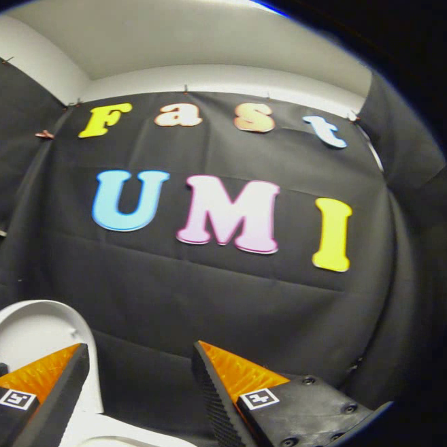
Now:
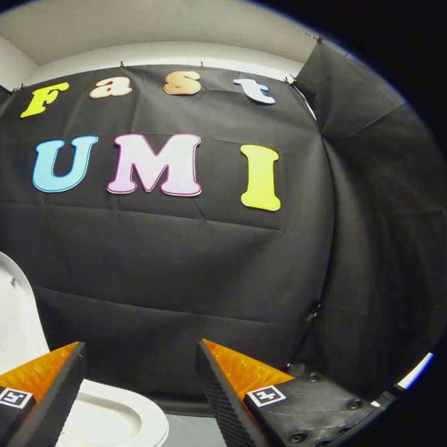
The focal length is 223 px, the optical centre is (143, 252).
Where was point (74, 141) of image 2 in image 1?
[141, 175]
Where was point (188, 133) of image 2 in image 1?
[266, 181]
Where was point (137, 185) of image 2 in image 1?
[210, 236]
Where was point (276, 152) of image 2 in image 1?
[349, 206]
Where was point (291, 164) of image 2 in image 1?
[360, 220]
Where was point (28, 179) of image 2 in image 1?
[88, 211]
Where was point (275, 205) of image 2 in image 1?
[344, 267]
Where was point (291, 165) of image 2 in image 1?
[360, 221]
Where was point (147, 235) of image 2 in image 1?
[217, 292]
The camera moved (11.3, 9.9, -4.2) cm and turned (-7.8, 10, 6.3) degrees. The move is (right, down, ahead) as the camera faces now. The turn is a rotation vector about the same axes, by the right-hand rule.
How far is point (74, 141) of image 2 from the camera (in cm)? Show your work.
Same point in image 1: (141, 175)
Lens distortion: too large to triangulate
Depth by eye: about 91.9 cm
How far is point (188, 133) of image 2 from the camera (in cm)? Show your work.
Same point in image 1: (266, 181)
Lens distortion: too large to triangulate
Depth by eye: about 80.8 cm
